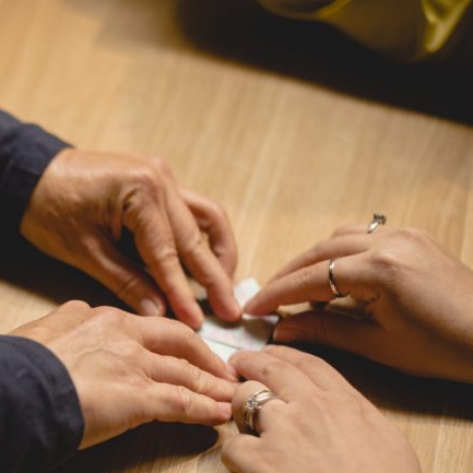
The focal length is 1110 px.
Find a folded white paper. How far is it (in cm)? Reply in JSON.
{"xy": [238, 331], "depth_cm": 66.1}
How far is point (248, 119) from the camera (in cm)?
75.0
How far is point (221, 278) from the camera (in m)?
0.656
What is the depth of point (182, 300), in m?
0.648
